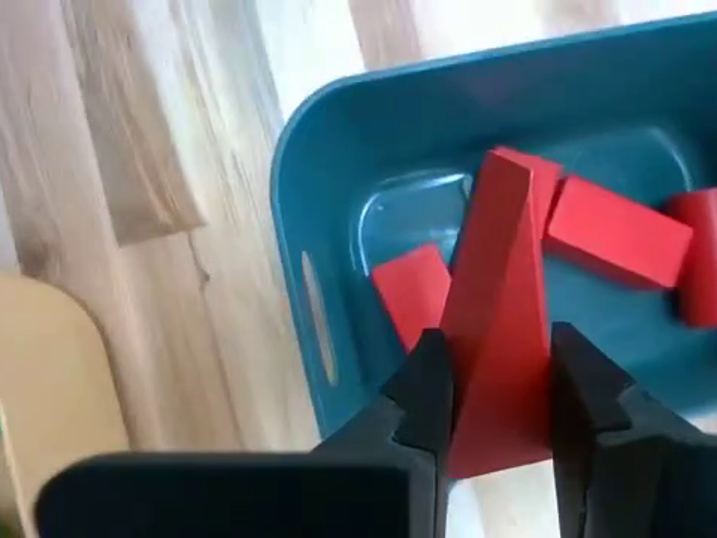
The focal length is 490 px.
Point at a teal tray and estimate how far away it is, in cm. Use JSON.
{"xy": [675, 105], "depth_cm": 21.6}
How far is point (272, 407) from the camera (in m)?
0.225
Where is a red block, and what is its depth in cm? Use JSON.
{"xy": [619, 238], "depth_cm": 20.6}
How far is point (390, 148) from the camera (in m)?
0.204
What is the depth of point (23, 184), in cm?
22.1
